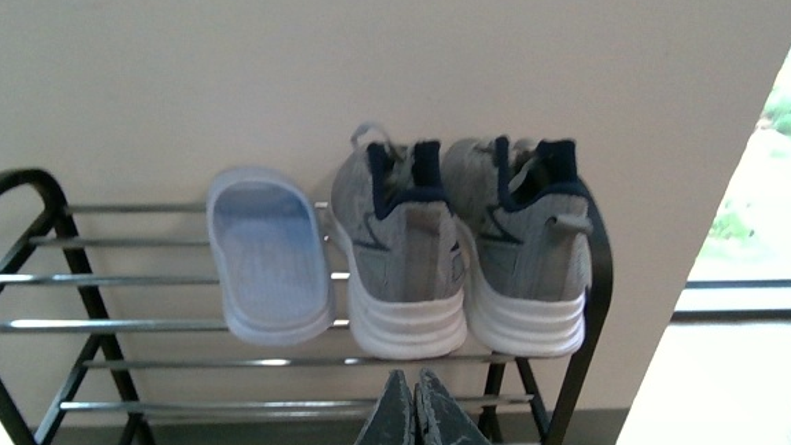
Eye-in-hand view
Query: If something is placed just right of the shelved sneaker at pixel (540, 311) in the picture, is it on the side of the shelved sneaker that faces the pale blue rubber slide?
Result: No
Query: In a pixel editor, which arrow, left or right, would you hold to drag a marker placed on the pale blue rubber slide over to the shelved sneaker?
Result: Right
